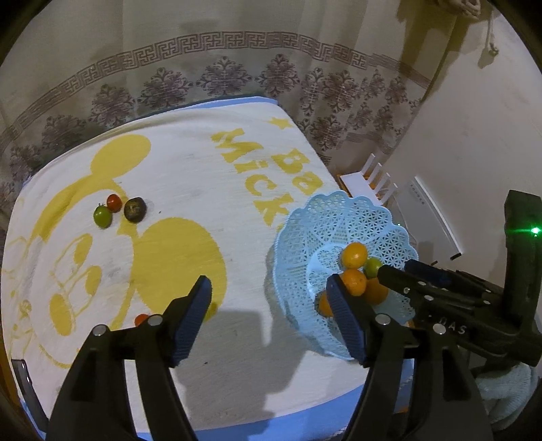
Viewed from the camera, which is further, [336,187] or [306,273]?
[336,187]

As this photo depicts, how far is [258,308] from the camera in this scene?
0.795 feet

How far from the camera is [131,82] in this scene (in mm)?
330

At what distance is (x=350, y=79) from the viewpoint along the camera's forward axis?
444 mm

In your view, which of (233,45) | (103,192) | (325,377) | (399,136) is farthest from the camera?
(399,136)

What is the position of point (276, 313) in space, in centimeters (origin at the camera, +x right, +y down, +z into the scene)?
(1.0, 11.1, 24.1)

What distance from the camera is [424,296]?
4.26 inches

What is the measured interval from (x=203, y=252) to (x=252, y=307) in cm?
9.8

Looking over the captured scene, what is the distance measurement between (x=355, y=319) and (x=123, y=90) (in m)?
0.599

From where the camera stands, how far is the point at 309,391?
0.636ft

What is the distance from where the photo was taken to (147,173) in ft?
1.048

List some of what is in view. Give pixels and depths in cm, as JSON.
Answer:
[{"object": "red tomato", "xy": [114, 203], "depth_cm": 26.8}, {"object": "light blue lattice basket", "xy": [325, 217], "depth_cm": 28.3}, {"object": "dark fruit", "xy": [134, 209], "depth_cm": 26.5}, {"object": "green tomato", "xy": [102, 216], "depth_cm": 24.8}]

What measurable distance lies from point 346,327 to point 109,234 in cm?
34.0

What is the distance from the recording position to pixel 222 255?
26.9cm

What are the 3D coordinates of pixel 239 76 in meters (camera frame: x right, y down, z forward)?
(-0.077, -0.388, 0.448)

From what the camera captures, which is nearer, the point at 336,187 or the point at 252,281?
the point at 252,281

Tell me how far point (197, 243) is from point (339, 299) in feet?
0.726

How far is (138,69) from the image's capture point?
0.304 meters
